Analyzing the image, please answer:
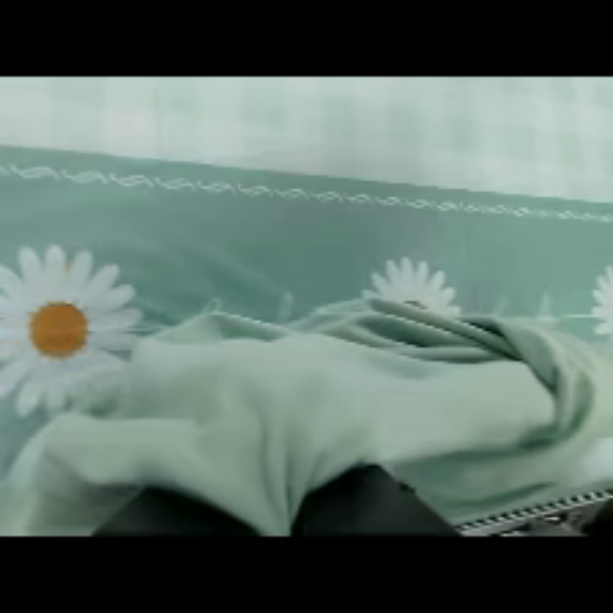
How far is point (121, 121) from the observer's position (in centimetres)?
50.3

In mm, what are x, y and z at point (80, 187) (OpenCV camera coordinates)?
(-149, -94, 477)

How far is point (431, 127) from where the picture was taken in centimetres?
64.9

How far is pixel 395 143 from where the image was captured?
2.049ft

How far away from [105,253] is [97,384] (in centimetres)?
9.5

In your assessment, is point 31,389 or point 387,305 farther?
point 387,305

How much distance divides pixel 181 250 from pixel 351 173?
0.18m

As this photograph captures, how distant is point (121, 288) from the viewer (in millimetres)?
477

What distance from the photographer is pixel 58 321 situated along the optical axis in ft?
1.48

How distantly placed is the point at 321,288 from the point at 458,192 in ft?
0.64

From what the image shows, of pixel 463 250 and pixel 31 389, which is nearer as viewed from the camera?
pixel 31 389

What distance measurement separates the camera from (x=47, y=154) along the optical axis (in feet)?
1.55

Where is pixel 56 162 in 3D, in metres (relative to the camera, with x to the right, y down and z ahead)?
(-0.165, -0.111, 0.473)

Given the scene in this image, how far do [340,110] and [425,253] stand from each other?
0.505 feet

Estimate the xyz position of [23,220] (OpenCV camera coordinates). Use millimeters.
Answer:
(-181, -67, 454)

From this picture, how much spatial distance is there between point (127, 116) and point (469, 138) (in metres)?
0.35

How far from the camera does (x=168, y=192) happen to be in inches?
20.01

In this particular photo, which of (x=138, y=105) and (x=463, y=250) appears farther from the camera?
(x=463, y=250)

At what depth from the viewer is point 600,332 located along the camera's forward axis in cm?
72.5

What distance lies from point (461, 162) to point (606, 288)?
23.6cm

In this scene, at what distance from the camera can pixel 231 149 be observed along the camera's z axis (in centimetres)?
54.1
